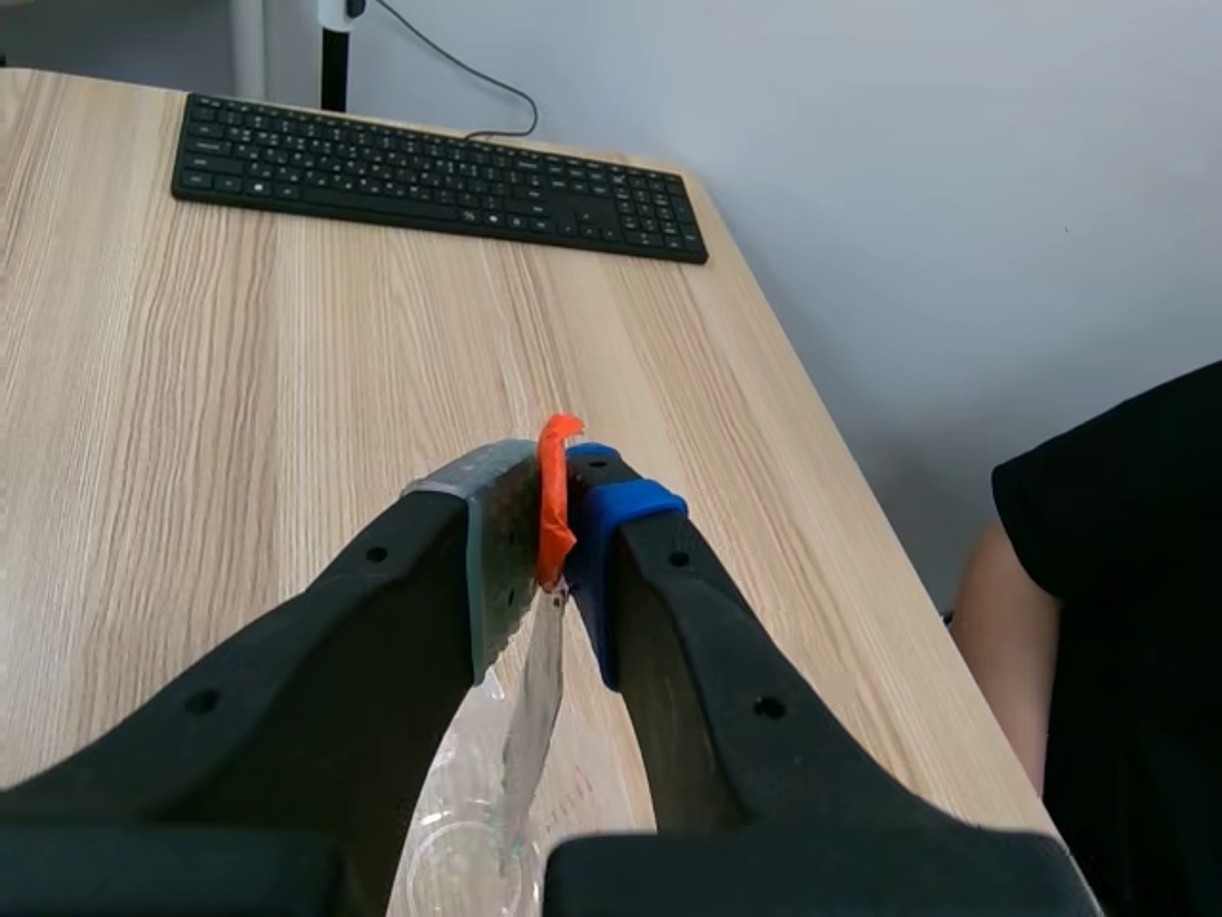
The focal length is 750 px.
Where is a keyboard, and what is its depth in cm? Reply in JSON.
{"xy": [260, 157], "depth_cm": 54.8}
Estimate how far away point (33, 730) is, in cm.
30.1
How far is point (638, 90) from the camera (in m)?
0.74
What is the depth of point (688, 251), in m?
0.66
